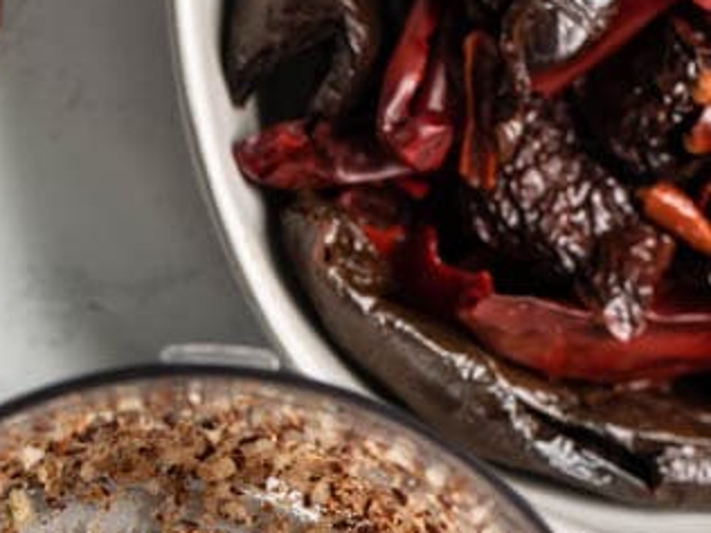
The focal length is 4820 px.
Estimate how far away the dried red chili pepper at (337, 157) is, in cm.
75.8
